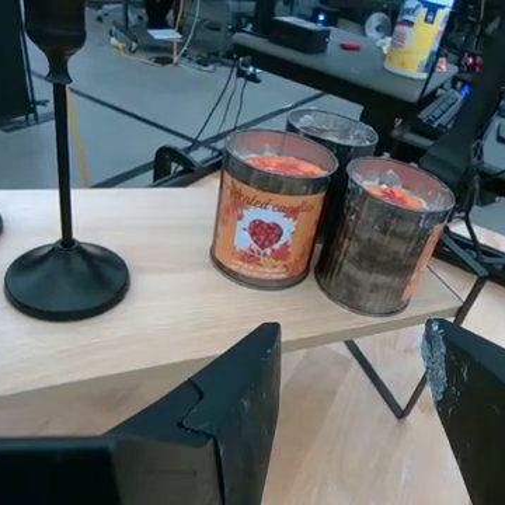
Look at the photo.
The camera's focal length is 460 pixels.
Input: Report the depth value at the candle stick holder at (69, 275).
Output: 26.2 centimeters
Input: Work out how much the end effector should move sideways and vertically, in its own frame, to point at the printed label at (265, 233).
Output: left by 3.8 centimeters, down by 3.0 centimeters
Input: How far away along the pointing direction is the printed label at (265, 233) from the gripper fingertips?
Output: 18.4 centimeters
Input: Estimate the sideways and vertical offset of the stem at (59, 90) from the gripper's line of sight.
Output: left by 12.6 centimeters, up by 5.7 centimeters
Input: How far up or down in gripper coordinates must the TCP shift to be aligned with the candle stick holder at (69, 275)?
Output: down by 4.4 centimeters
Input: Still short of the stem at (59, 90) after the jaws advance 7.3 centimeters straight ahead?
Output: yes
